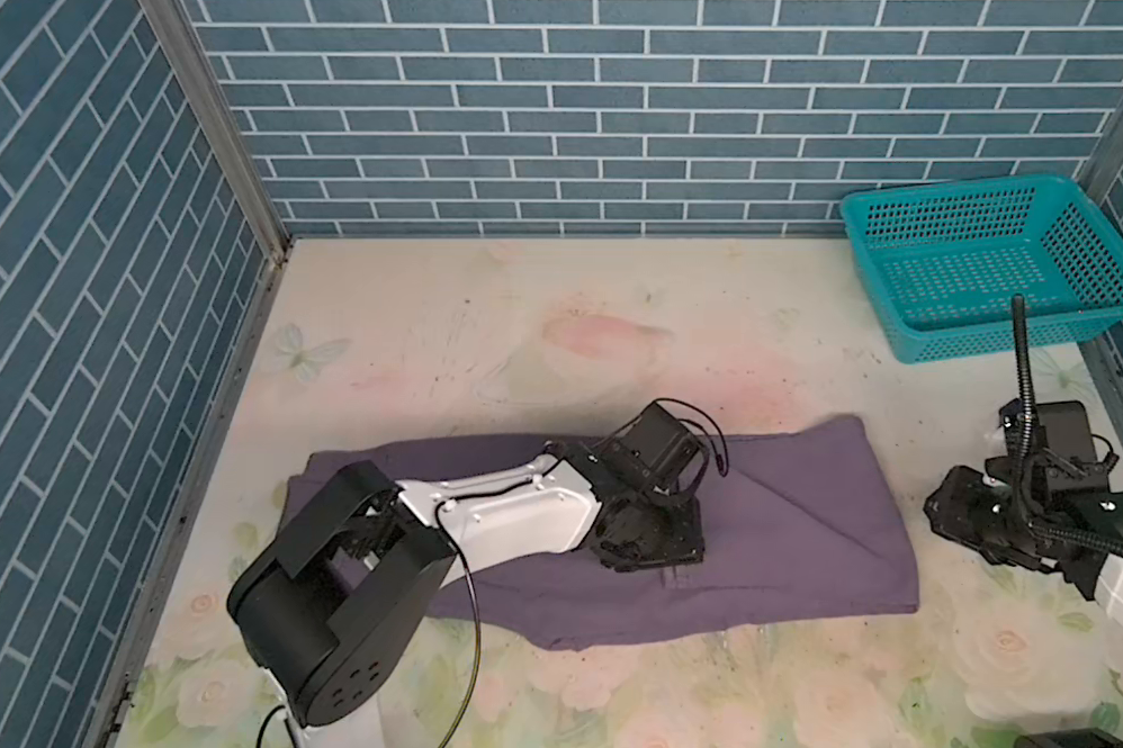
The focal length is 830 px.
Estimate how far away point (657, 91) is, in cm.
107.0
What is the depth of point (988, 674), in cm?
84.9
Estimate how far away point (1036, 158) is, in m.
1.162
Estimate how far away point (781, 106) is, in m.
1.094
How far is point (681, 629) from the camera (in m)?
0.868
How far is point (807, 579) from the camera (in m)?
0.889
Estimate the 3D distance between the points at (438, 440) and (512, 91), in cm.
45.4
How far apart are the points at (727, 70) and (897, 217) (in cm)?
33.5
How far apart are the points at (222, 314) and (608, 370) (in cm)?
53.6
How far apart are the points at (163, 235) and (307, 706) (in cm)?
72.6
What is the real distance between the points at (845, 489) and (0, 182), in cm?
88.2
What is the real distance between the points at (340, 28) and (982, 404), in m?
0.926
